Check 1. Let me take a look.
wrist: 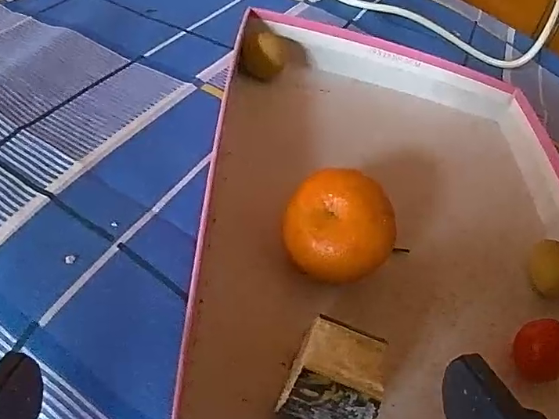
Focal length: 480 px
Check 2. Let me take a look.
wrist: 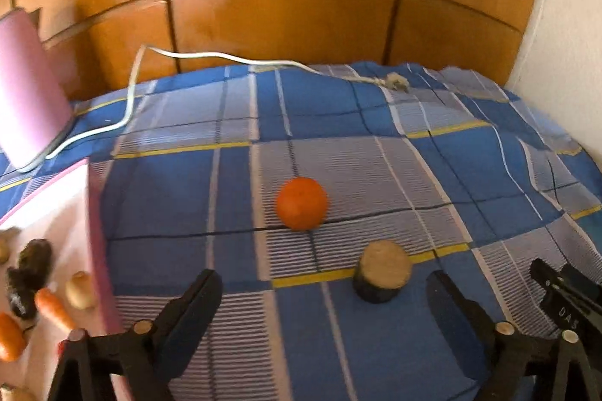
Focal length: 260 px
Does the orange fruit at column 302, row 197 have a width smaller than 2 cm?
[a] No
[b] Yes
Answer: a
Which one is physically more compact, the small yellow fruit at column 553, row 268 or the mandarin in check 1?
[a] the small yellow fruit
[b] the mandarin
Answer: a
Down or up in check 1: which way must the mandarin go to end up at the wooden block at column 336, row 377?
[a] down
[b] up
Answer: a
